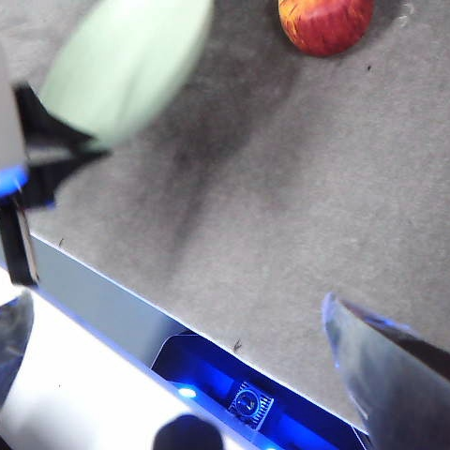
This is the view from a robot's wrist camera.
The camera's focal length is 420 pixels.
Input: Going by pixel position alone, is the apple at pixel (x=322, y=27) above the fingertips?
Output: yes
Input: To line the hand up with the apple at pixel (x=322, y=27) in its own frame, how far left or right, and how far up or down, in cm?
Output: right by 10.7cm, up by 9.4cm
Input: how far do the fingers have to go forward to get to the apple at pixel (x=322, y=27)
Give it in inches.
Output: 9.3in
